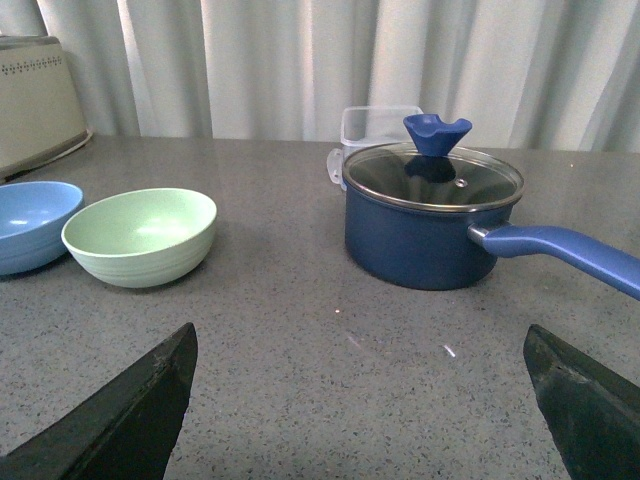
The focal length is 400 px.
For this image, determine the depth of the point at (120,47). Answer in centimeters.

72.6

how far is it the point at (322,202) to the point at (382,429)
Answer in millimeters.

336

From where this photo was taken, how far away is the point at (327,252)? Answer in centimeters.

42.5

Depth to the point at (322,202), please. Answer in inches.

21.0

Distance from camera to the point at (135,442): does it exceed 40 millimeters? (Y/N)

Y.

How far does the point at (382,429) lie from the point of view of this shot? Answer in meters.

0.247

